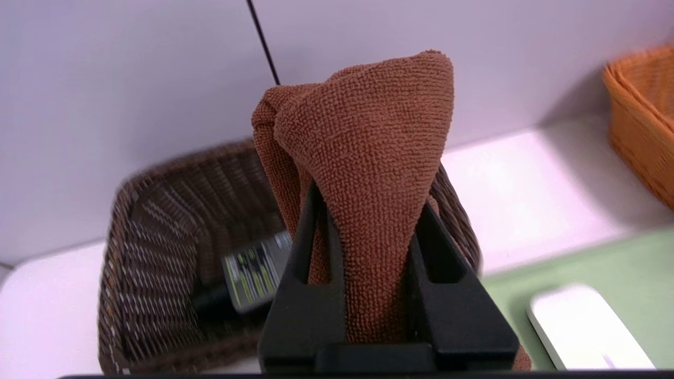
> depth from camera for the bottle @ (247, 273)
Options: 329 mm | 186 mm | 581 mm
329 mm
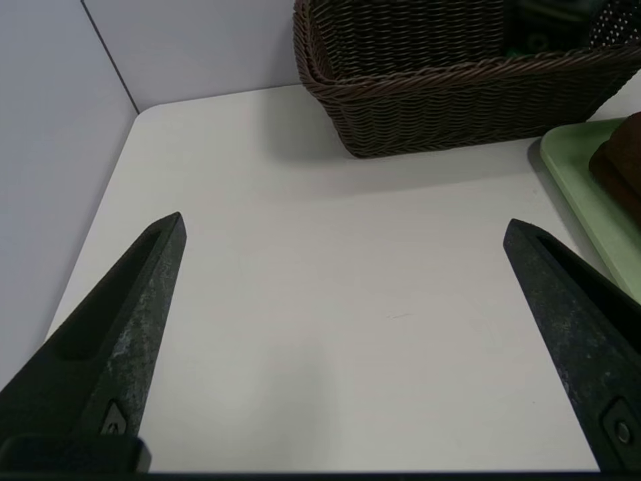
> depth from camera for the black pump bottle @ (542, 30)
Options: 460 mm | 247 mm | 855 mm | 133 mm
460 mm
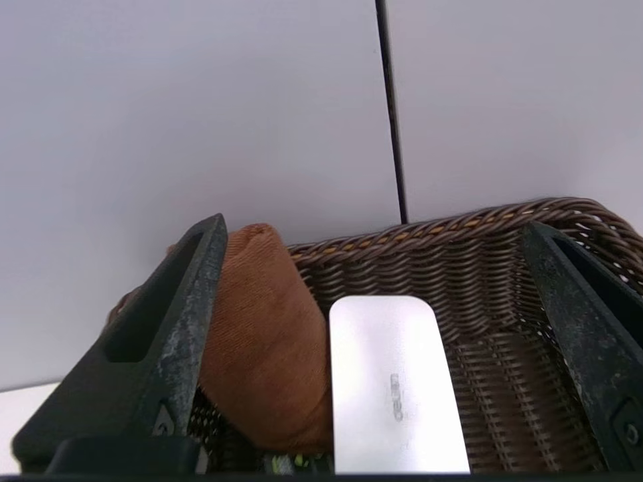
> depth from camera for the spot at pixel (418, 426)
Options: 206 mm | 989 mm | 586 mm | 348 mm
206 mm
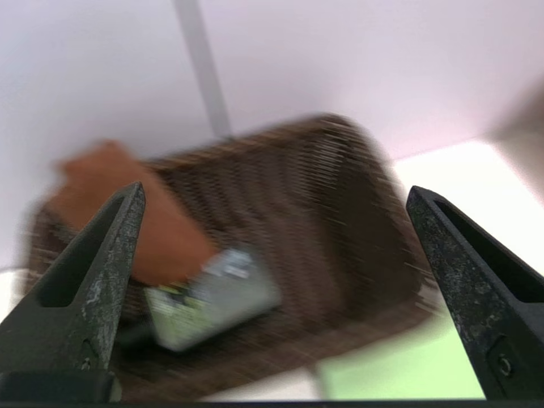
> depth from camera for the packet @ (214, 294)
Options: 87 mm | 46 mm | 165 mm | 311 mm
311 mm
